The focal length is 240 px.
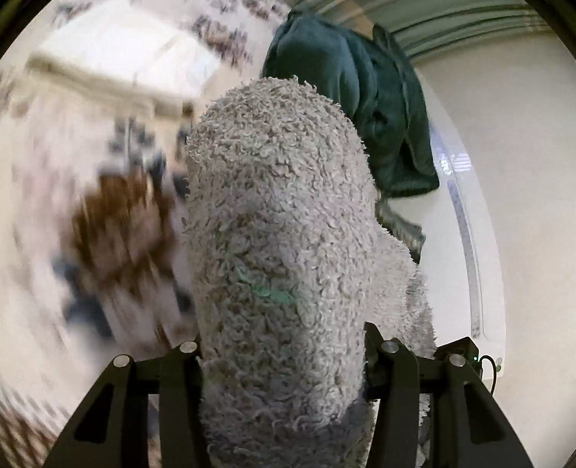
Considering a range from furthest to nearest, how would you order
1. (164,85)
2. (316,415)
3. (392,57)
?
(392,57) > (164,85) > (316,415)

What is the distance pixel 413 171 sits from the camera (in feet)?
2.57

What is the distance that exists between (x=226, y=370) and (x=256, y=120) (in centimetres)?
8.7

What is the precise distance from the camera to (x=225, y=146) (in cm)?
7.8

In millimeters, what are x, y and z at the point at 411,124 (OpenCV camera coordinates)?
(388, -347, 590)

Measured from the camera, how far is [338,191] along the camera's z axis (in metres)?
0.08

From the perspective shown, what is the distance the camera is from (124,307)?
7.00 inches

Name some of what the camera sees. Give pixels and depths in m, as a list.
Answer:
- blurred patterned bedcover (105, 217): 0.180 m

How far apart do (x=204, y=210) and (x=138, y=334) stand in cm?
19.5

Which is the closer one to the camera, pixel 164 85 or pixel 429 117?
pixel 164 85

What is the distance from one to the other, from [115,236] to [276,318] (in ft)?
0.70

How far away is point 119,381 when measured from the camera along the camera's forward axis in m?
0.05

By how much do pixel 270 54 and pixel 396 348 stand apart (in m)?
0.66

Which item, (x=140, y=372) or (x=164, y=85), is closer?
(x=140, y=372)

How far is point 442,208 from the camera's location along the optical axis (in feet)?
2.75

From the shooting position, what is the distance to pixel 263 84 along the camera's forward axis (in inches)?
3.30

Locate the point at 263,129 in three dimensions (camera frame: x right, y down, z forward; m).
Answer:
(-0.009, -0.038, 0.077)

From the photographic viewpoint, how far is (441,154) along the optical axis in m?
0.87
